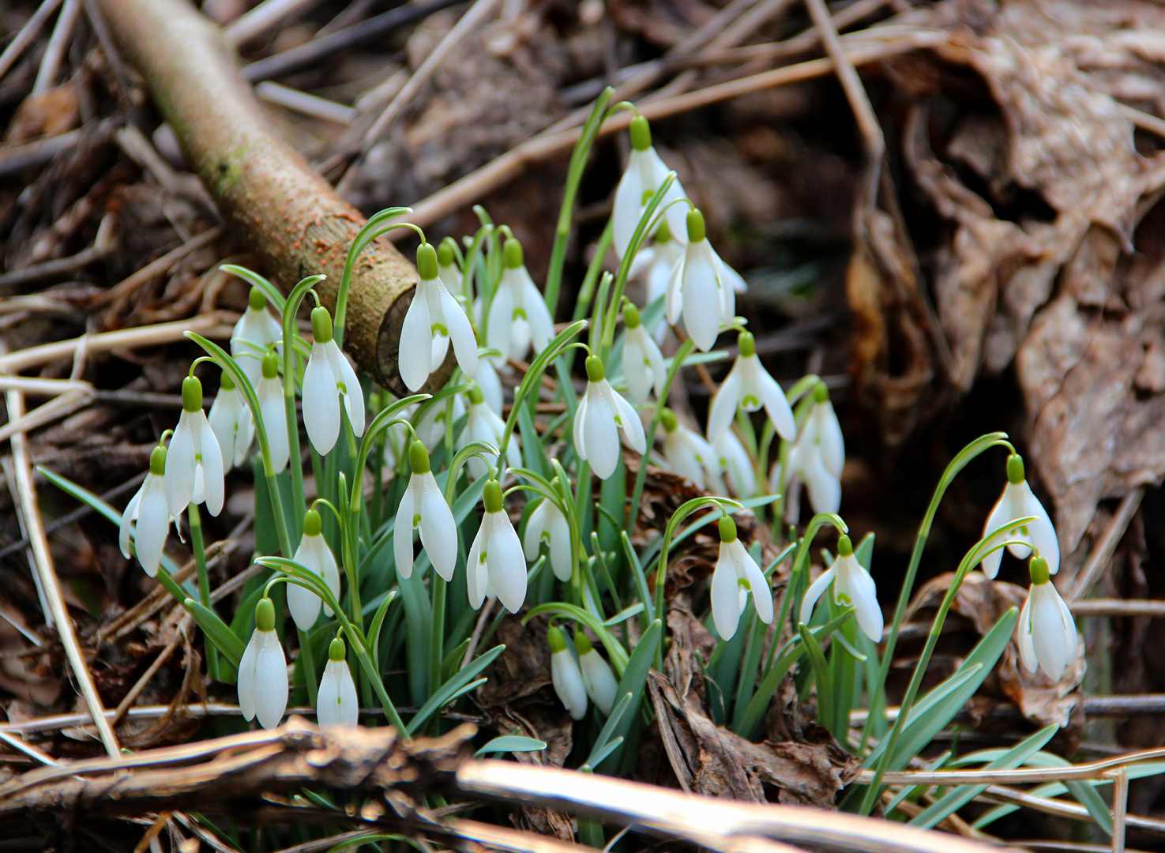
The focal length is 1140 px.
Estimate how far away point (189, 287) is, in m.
0.342
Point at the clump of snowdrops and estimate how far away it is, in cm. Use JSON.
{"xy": [541, 519], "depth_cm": 24.7}
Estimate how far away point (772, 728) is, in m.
0.260
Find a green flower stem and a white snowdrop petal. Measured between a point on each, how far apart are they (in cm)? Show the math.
Green flower stem: at (918, 558), depth ≈ 23.4 cm
White snowdrop petal: at (321, 402), depth ≈ 22.3 cm
Gap in the image plane ≈ 12.4 cm
Depth gap = 23.4 - 22.3 = 1.1 cm
Straight-line distance = √(gap in the image plane² + depth gap²) = √(12.4² + 1.1²) = 12.4 cm
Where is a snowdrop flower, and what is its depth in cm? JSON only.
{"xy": [328, 387], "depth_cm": 22.3}
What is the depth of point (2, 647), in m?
0.293
